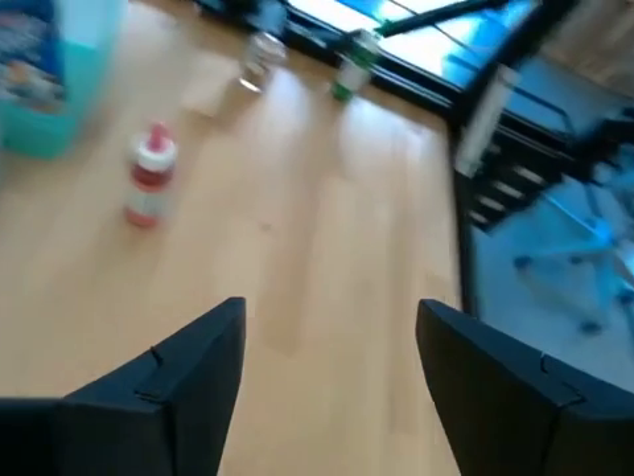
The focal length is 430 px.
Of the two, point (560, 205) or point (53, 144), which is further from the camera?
point (560, 205)

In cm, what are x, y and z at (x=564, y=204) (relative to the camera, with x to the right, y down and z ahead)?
(127.6, -17.4, 228.1)

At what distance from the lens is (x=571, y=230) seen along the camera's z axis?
2116 mm

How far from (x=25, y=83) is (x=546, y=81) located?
372.6 cm

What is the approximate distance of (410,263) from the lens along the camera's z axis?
50.1cm

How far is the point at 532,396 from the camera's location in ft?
0.21

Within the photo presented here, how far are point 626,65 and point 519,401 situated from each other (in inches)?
177.64

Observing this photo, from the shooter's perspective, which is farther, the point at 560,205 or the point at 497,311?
the point at 560,205

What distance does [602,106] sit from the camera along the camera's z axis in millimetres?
3524

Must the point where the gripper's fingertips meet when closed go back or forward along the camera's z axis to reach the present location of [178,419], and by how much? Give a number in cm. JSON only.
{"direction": "back", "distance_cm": 4.9}

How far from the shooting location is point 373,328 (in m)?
0.43

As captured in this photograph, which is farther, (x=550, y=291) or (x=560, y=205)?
(x=560, y=205)

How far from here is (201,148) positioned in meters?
0.46

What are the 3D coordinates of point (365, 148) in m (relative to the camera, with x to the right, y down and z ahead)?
(0.063, -0.118, 0.571)

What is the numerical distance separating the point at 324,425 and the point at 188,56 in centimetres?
44.8

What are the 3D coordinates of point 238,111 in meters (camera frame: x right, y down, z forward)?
(-0.095, -0.151, 0.510)

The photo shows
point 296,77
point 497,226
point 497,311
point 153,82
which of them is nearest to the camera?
point 153,82

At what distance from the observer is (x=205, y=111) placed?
0.49 meters

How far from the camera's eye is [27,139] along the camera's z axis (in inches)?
13.93

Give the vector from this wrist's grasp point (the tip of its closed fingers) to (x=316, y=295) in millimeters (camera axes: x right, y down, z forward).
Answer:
(-5, 37, 317)

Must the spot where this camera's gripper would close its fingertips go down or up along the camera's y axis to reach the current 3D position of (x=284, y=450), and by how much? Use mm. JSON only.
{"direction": "down", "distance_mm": 151}

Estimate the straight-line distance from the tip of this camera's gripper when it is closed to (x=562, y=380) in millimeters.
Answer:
55

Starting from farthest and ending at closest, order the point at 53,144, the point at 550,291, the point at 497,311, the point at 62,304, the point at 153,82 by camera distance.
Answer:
the point at 550,291 → the point at 497,311 → the point at 153,82 → the point at 53,144 → the point at 62,304

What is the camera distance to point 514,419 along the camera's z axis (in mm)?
68

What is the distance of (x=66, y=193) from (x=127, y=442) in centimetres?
38.8

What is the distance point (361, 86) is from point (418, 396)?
439 mm

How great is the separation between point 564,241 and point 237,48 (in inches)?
80.30
